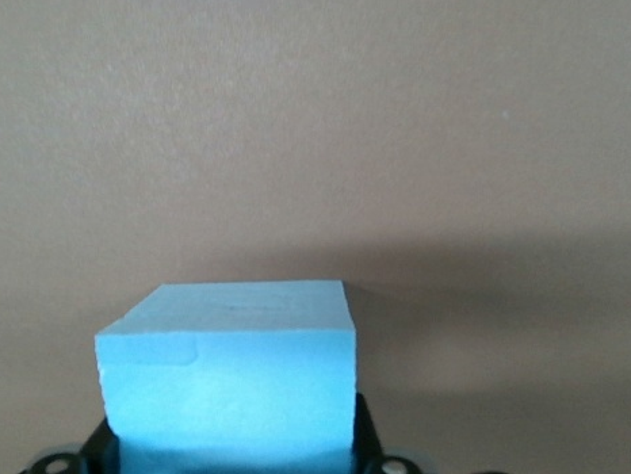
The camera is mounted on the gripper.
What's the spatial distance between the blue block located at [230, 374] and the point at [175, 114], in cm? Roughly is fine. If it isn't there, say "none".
about 9 centimetres

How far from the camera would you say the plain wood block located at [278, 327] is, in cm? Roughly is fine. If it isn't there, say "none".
none

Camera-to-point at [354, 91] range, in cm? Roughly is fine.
about 17 centimetres

